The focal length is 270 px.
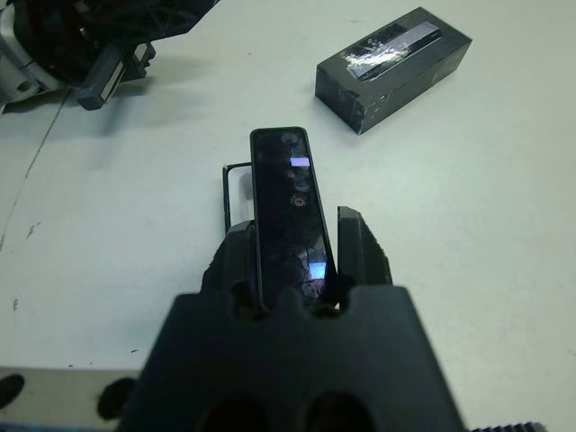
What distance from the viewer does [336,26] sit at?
0.794ft

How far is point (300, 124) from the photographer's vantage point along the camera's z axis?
0.670 ft

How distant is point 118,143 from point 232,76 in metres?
0.10

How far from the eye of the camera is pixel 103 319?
0.511 feet

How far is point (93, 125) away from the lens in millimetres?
207

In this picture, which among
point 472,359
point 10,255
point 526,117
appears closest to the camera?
point 472,359

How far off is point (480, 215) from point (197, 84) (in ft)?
0.78

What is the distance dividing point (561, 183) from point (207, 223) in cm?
24.7

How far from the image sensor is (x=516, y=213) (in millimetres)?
177

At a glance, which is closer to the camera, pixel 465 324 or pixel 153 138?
pixel 465 324

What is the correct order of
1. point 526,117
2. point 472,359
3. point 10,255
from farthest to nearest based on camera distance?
point 526,117
point 10,255
point 472,359

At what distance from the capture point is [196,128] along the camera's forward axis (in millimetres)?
205

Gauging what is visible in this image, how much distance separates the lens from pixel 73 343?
0.15 m

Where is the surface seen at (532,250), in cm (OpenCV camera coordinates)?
(14.9, 1.3, 16.7)

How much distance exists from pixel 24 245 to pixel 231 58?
20.9 cm

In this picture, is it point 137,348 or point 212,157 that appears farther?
point 212,157

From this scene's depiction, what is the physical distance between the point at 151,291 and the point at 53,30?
0.17 m

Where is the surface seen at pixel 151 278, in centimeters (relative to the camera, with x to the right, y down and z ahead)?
(-9.0, 2.9, 16.4)

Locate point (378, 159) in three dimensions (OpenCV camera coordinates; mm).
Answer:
(59, -51, 193)

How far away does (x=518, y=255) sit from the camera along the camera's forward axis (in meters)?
0.17

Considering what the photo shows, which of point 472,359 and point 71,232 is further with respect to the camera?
point 71,232

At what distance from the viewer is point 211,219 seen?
6.99 inches

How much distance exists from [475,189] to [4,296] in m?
0.32
